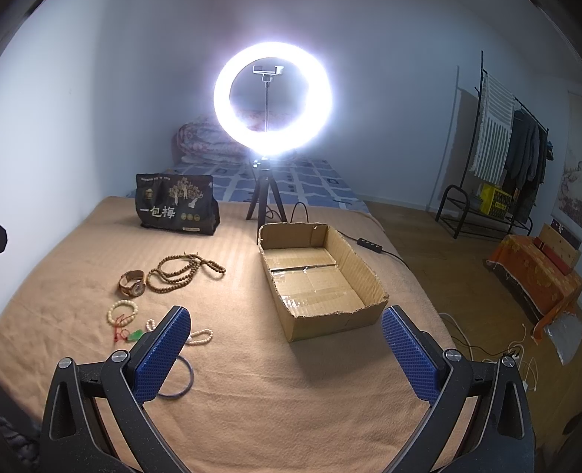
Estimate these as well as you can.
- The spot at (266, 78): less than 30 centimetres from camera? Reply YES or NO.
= NO.
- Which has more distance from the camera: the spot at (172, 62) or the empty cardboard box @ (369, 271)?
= spot at (172, 62)
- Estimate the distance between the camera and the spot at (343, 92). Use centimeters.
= 144.6
